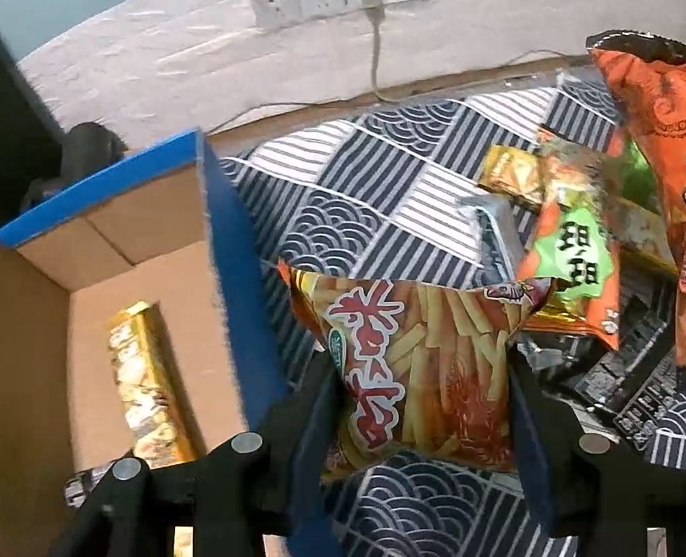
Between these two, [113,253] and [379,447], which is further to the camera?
[113,253]

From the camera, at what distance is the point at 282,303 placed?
0.313m

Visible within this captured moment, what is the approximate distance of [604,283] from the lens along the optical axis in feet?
0.735

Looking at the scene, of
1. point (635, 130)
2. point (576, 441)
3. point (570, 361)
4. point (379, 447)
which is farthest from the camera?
point (570, 361)

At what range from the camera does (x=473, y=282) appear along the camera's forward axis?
0.977ft

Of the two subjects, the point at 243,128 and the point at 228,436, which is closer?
the point at 228,436

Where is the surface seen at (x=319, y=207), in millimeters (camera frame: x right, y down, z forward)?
(-20, -56, 332)

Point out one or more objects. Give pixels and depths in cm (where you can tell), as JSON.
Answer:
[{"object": "crinkly fries-print snack bag", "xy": [420, 369], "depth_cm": 10.1}, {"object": "quilted patchwork cloth", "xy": [352, 205], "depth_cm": 32.6}, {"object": "blue cardboard box", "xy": [229, 273]}]

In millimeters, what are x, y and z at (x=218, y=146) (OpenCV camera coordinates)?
(-299, -300, 919)

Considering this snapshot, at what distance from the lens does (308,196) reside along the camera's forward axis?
34.0 cm

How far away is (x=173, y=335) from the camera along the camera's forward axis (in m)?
0.322

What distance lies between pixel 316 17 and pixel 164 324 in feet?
2.131

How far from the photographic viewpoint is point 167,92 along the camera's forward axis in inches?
30.13

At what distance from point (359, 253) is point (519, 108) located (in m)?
0.218

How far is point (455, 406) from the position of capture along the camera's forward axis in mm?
97

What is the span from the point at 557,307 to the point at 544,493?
18.5 cm

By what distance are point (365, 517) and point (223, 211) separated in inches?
8.34

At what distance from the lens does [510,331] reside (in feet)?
0.338
